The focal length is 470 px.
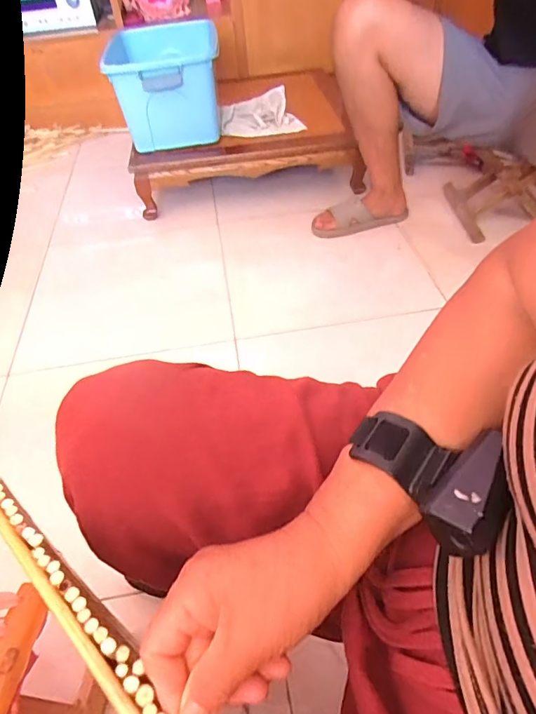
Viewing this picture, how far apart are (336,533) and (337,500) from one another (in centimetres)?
1.8

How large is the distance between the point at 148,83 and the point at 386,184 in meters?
0.671

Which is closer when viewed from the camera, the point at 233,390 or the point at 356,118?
the point at 233,390

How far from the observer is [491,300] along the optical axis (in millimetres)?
297

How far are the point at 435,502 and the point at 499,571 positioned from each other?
0.042 m

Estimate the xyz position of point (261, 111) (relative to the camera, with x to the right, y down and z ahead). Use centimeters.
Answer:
(-2.1, -76.5, 145.1)

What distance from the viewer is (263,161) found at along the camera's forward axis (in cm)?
134.1

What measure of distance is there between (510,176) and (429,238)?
0.239 meters

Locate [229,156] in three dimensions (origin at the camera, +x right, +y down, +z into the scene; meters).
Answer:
(-0.109, -0.568, 1.323)

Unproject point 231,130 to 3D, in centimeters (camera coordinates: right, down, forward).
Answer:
(-11.2, -70.1, 144.0)

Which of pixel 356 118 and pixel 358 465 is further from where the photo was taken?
pixel 356 118

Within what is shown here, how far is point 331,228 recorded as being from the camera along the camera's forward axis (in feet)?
4.238

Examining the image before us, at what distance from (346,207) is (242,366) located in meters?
0.567

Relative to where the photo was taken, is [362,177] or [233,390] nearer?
[233,390]

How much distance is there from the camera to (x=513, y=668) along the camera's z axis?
0.207 m

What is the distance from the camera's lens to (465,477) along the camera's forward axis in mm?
248

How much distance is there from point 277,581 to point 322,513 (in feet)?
0.148

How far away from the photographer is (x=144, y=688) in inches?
9.45

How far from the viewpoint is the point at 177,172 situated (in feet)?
4.404

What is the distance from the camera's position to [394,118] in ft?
3.767

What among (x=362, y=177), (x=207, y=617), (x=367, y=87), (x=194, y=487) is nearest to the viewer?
(x=207, y=617)

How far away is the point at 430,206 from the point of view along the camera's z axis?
139.7 centimetres

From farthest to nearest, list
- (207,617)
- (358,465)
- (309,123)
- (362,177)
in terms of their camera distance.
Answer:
(309,123)
(362,177)
(358,465)
(207,617)
